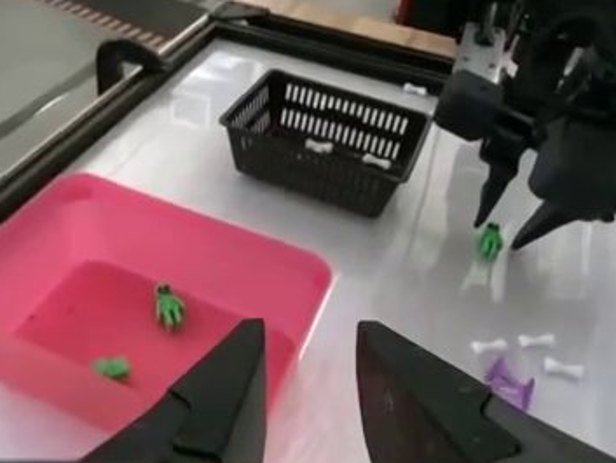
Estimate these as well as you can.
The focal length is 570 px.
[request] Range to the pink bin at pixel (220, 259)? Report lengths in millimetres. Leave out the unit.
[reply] 352
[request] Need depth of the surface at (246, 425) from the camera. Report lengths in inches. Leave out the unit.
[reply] 2.8
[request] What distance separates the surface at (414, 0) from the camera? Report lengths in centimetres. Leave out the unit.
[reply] 249.8
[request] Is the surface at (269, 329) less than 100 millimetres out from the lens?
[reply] no
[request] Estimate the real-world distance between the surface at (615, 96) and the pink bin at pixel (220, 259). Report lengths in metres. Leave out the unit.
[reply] 0.252
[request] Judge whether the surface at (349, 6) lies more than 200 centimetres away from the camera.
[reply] yes
